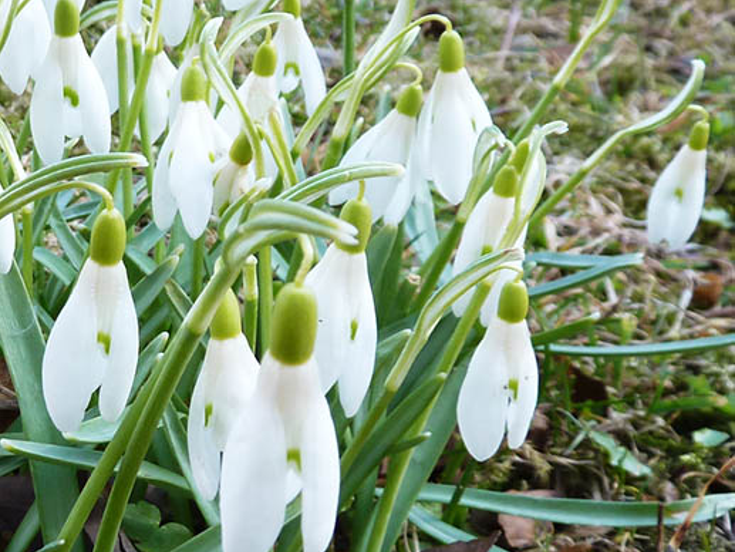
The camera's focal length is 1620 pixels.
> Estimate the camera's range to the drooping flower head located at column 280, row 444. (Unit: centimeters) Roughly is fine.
~16 centimeters
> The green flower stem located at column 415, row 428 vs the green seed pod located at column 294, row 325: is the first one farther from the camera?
Yes
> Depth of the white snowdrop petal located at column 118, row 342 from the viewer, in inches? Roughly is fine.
~7 inches
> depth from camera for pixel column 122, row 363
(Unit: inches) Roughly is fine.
~7 inches
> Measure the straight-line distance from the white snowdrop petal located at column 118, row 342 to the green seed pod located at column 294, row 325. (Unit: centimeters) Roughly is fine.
~3 centimeters
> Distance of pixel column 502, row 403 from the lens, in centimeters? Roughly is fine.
~19 centimeters
